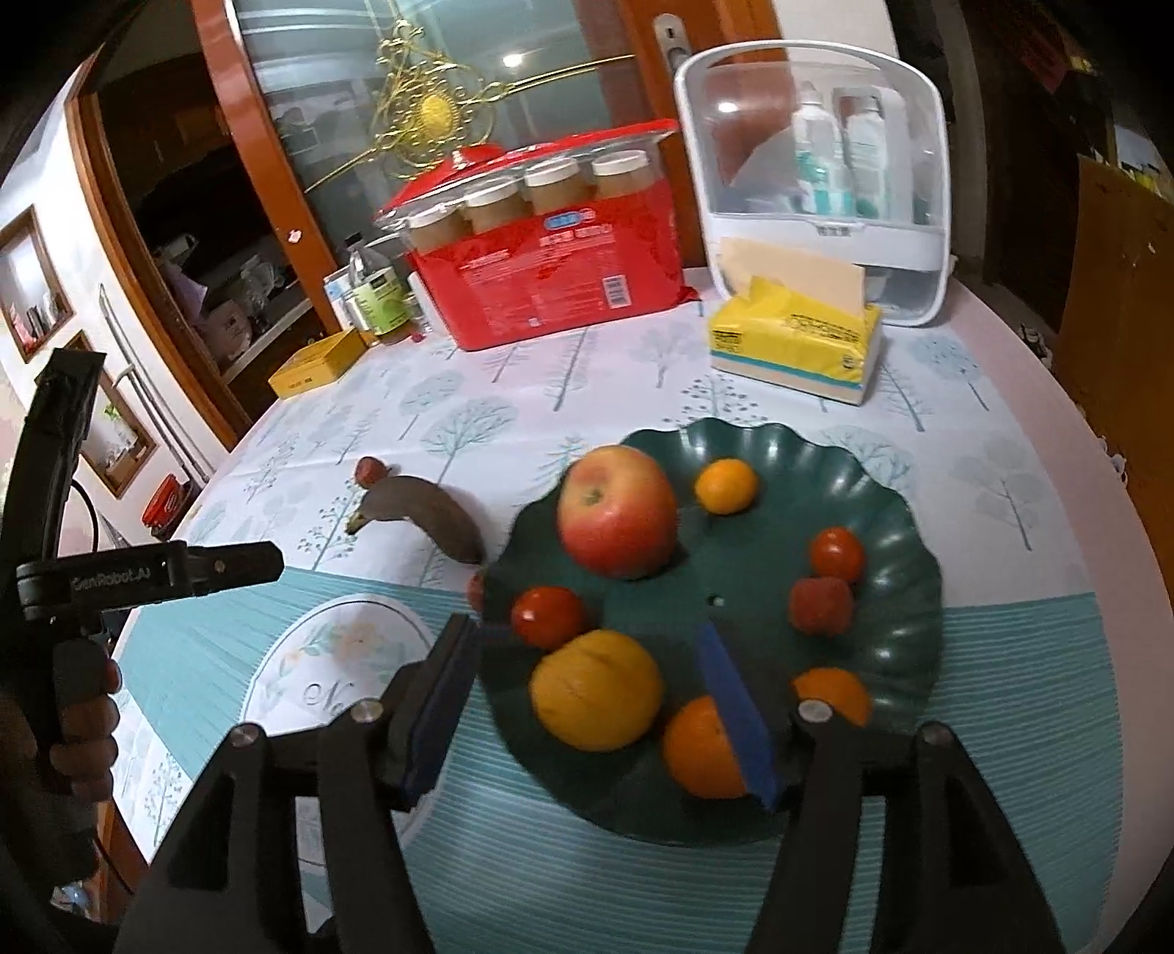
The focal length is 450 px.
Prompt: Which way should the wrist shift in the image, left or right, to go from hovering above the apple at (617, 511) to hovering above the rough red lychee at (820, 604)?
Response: right

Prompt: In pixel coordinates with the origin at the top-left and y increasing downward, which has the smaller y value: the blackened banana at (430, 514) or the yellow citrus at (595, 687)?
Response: the blackened banana

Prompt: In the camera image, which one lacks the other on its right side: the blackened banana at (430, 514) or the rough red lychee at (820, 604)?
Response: the rough red lychee

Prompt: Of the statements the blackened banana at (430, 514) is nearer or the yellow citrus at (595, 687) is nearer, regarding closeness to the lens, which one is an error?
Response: the blackened banana is nearer

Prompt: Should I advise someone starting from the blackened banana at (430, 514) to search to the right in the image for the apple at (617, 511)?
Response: yes

